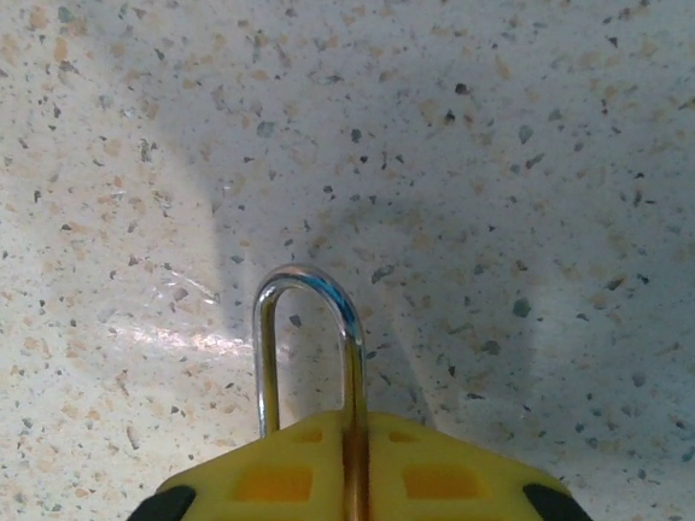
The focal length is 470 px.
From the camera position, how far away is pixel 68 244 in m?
0.104

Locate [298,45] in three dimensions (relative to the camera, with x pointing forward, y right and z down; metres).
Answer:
(0.088, -0.009, -0.040)

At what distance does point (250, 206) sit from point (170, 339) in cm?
3.6

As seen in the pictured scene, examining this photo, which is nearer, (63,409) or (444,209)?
(444,209)

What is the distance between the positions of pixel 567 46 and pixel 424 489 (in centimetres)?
7.9

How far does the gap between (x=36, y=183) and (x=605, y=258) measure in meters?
0.118

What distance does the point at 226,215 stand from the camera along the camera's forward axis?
3.84 inches

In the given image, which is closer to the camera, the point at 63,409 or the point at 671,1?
the point at 671,1

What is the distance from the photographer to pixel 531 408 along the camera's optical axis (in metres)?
0.099

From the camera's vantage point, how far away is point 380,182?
0.302 feet

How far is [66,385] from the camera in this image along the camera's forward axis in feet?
0.370

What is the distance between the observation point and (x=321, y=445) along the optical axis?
76mm

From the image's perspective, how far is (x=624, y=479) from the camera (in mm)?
100

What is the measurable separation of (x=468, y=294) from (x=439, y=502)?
44 mm

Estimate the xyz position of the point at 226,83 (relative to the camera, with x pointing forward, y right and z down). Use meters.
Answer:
(0.092, -0.024, -0.034)

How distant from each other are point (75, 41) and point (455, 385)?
0.104 meters

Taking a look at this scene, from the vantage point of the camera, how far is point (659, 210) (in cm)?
8.7

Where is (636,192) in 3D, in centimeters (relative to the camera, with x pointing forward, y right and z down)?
(8.7, 5.4, -1.3)

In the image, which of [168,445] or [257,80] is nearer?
[257,80]

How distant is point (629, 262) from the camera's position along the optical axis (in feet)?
0.295

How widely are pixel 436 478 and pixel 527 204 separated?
0.052 metres
